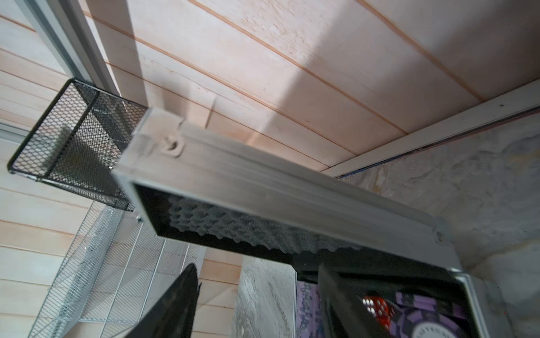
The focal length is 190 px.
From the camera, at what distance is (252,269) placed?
544 millimetres

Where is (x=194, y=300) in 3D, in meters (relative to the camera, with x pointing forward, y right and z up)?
(0.075, -0.026, -0.049)

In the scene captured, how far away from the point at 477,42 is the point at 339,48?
108 mm

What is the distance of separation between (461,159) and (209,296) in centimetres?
67.9

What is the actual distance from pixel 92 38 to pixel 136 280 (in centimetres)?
56.1

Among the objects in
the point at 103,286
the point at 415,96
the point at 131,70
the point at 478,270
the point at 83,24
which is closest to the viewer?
the point at 478,270

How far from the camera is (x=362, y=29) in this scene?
0.557ft

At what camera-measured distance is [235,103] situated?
0.287m

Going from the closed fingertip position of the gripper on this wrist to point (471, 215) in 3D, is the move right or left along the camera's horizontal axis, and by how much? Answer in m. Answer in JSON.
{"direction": "right", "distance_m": 0.171}

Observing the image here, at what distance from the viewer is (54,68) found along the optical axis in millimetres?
289

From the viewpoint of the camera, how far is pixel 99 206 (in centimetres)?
52.8

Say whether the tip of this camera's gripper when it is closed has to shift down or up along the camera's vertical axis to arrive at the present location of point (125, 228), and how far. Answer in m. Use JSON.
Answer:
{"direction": "down", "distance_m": 0.118}

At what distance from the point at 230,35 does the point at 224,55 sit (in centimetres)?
2.5

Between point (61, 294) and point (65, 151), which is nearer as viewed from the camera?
point (65, 151)

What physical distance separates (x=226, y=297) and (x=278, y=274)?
31.9cm

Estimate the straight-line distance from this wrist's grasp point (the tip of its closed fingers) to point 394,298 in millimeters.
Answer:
141

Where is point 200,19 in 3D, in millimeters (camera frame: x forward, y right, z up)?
(186, -57, 135)

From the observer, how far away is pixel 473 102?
0.650 ft

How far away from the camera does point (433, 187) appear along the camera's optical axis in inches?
7.17

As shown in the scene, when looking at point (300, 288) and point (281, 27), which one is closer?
point (281, 27)

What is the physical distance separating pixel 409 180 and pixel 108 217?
26.97 inches

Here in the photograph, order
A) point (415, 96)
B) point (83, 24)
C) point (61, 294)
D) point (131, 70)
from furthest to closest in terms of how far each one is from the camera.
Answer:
point (61, 294)
point (131, 70)
point (415, 96)
point (83, 24)

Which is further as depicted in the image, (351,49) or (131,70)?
(131,70)

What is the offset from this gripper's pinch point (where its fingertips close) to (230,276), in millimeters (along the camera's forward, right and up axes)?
(542, -97, -295)

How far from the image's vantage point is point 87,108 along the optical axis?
220 millimetres

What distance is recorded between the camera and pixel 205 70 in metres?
0.242

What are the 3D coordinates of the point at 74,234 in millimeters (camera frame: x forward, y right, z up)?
(516, -506, -173)
